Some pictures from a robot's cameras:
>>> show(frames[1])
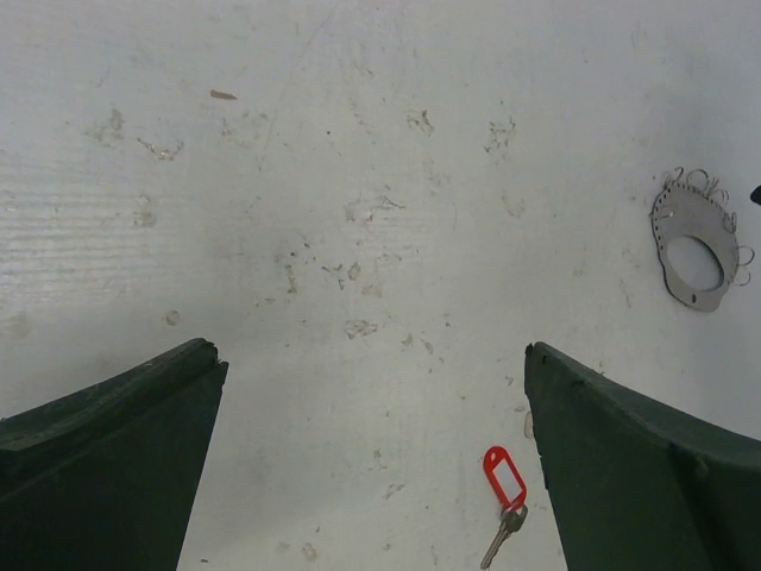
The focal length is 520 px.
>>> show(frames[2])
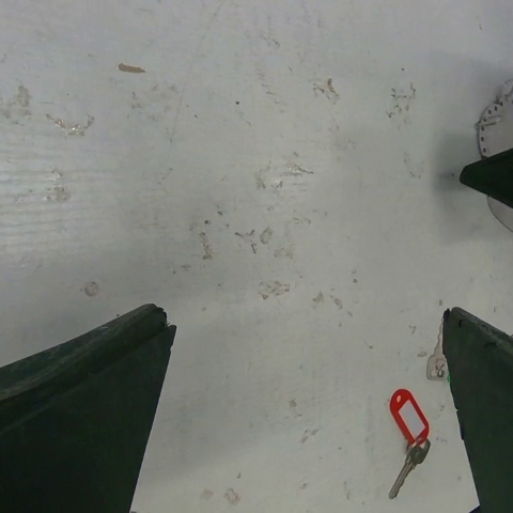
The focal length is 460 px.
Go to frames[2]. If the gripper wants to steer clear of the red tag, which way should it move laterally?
left

